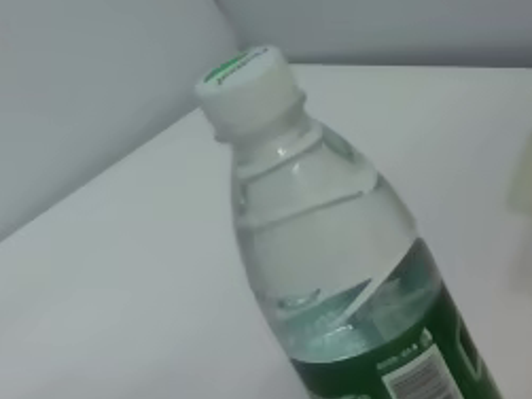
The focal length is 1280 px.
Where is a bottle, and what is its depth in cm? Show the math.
Pixel: (346, 285)
Opposite edges: (276, 336), (432, 258)
Apparent span = √((432 - 276)² + (336 - 258)²) = 174 px
Physical span ≈ 5.7 cm
Distance = focal length · physical span / apparent span = 1280 · 5.7 / 174 = 41.9 cm
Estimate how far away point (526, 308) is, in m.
0.55
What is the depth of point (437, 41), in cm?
86.7
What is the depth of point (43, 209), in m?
0.99
